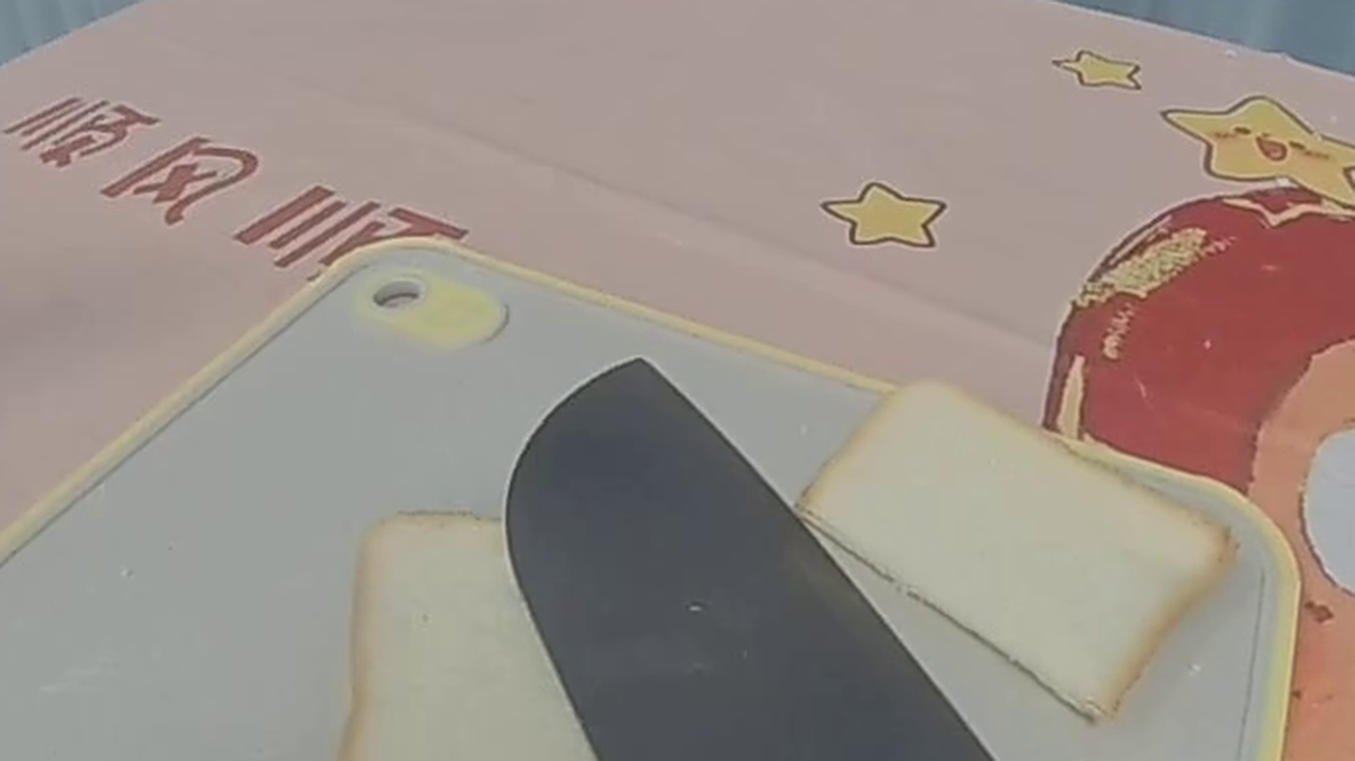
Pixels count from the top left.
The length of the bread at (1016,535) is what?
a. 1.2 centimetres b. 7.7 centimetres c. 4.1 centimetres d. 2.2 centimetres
b. 7.7 centimetres
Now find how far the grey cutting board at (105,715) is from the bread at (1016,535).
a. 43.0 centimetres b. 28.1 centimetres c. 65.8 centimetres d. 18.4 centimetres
d. 18.4 centimetres
